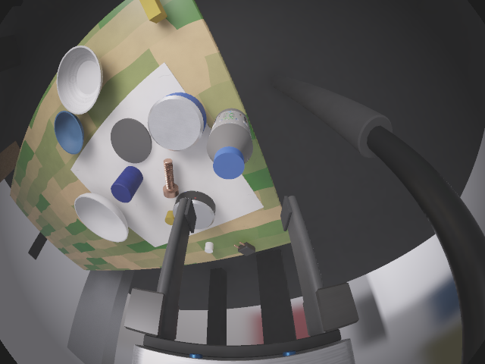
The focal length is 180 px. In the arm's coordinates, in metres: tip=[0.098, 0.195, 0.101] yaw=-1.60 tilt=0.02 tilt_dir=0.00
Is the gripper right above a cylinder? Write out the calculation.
Cylinder: at (126, 184)
Spot straight below the gripper: (237, 165)
Error right in the image: about -0.191 m
Error up in the image: about -0.075 m
Image right, in the arm's axes = (cos(yaw), sin(yaw)) = (cos(-1.60), sin(-1.60)) = (-0.029, -1.000)
Image up, in the arm's axes = (-sin(yaw), cos(yaw)) = (1.000, -0.029)
Move = error right * image right + error up * image up = -0.191 * (-0.029, -1.000) + (-0.075) * (1.000, -0.029) = (-0.069, 0.193) m
Goal = tip + move = (0.098, 0.195) + (-0.069, 0.193) = (0.029, 0.388) m
Length of the move = sqrt((-0.069)^2 + 0.193^2) = 0.205 m
Lined up (within 0.02 m)? 0.205 >= 0.02, so no
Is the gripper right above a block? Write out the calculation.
Block: at (154, 10)
Spot straight below the gripper: (237, 165)
Error right in the image: about -0.106 m
Error up in the image: about 0.185 m
Image right, in the arm's axes = (cos(yaw), sin(yaw)) = (cos(-1.60), sin(-1.60)) = (-0.029, -1.000)
Image up, in the arm's axes = (-sin(yaw), cos(yaw)) = (1.000, -0.029)
Move = error right * image right + error up * image up = -0.106 * (-0.029, -1.000) + 0.185 * (1.000, -0.029) = (0.188, 0.101) m
Goal = tip + move = (0.098, 0.195) + (0.188, 0.101) = (0.286, 0.296) m
Length of the move = sqrt(0.188^2 + 0.101^2) = 0.213 m
Lined up (within 0.02 m)? 0.213 >= 0.02, so no
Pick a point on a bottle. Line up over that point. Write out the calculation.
Bottle: at (229, 143)
Spot straight below the gripper: (237, 165)
Error right in the image: about -0.006 m
Error up in the image: about 0.015 m
Image right, in the arm's axes = (cos(yaw), sin(yaw)) = (cos(-1.60), sin(-1.60)) = (-0.029, -1.000)
Image up, in the arm's axes = (-sin(yaw), cos(yaw)) = (1.000, -0.029)
Move = error right * image right + error up * image up = -0.006 * (-0.029, -1.000) + 0.015 * (1.000, -0.029) = (0.015, 0.006) m
Goal = tip + move = (0.098, 0.195) + (0.015, 0.006) = (0.113, 0.201) m
Length of the move = sqrt(0.015^2 + 0.006^2) = 0.016 m
Already lined up (within 0.02 m)? 0.016 < 0.02, so yes
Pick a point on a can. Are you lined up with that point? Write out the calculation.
Can: at (176, 121)
Spot straight below the gripper: (237, 165)
Error right in the image: about -0.082 m
Error up in the image: about 0.020 m
Image right, in the arm's axes = (cos(yaw), sin(yaw)) = (cos(-1.60), sin(-1.60)) = (-0.029, -1.000)
Image up, in the arm's axes = (-sin(yaw), cos(yaw)) = (1.000, -0.029)
Move = error right * image right + error up * image up = -0.082 * (-0.029, -1.000) + 0.020 * (1.000, -0.029) = (0.022, 0.081) m
Goal = tip + move = (0.098, 0.195) + (0.022, 0.081) = (0.120, 0.276) m
Length of the move = sqrt(0.022^2 + 0.081^2) = 0.084 m
Lined up (within 0.02 m)? 0.084 >= 0.02, so no
